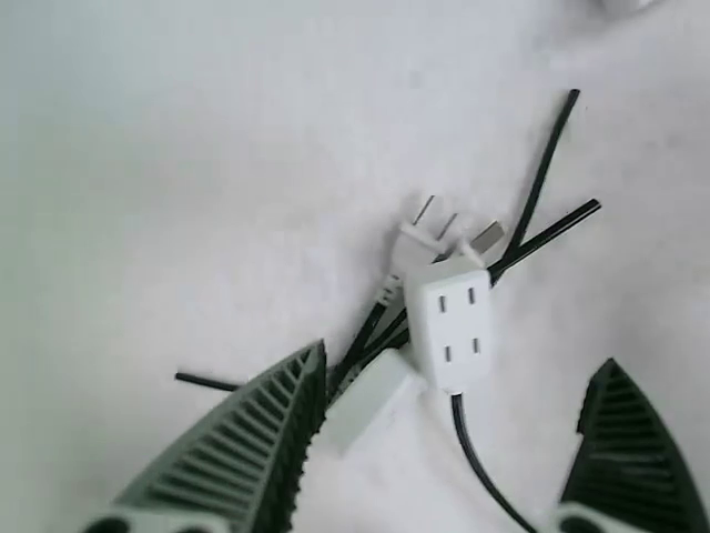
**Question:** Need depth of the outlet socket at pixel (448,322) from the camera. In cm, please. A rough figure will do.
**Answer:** The outlet socket at pixel (448,322) sits about 20 cm away.

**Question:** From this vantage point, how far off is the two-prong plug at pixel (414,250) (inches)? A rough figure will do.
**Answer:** 9 in or so.

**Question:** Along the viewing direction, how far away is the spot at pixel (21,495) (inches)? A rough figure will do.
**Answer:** I'd estimate 11 in.

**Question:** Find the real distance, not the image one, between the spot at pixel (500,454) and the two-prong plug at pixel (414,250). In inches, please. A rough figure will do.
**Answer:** It comes to 4 in.

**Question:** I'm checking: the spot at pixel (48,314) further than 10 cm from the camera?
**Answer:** yes

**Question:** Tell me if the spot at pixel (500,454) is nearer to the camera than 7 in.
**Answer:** no

